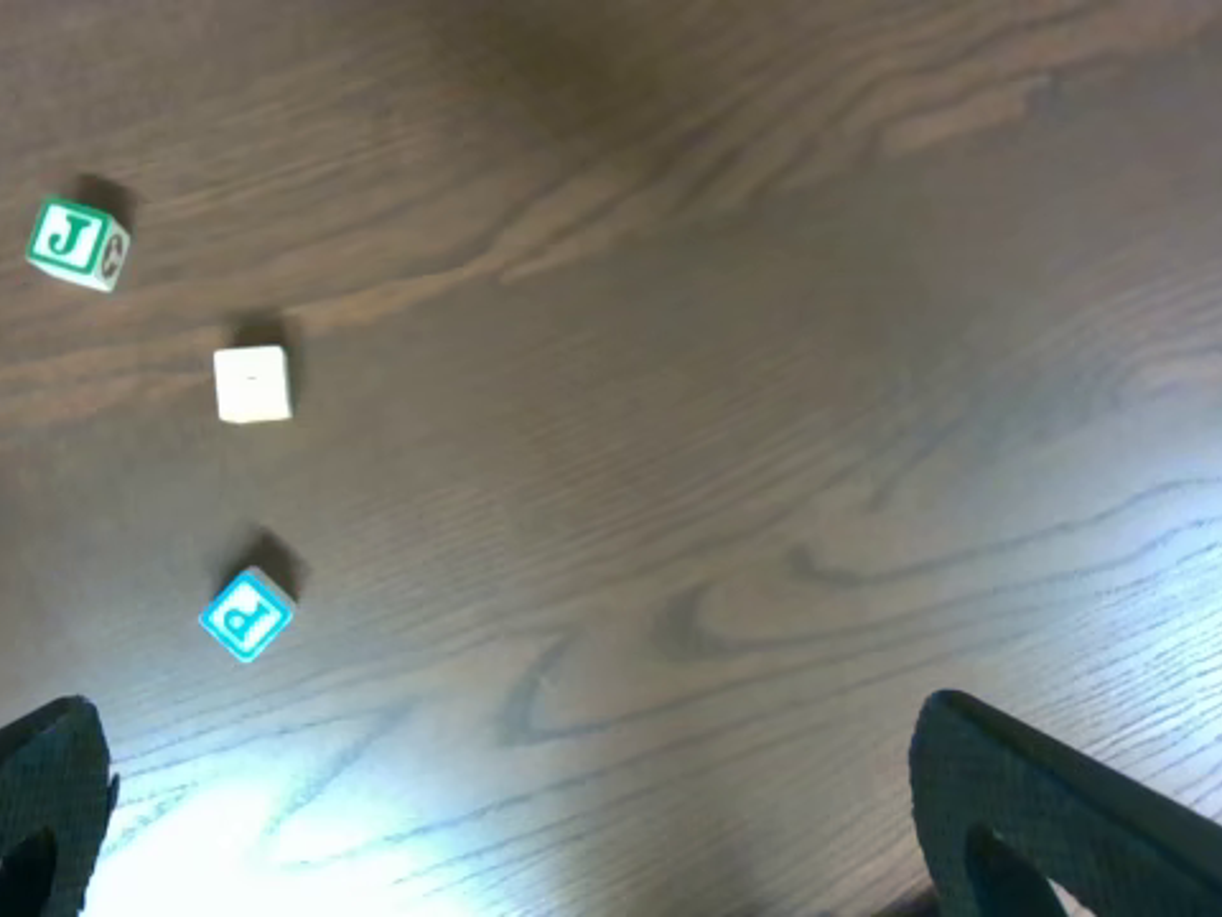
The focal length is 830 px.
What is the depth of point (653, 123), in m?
0.437
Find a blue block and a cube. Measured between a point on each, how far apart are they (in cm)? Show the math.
Blue block: at (245, 615), depth ≈ 36.6 cm
Cube: at (82, 240), depth ≈ 36.2 cm
Gap in the image plane ≈ 18.0 cm
Depth gap = 36.6 − 36.2 = 0.4 cm
Total distance = √(gap in the image plane² + depth gap²) = √(18.0² + 0.4²) = 18.0 cm
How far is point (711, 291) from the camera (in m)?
0.438
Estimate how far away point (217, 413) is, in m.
0.397
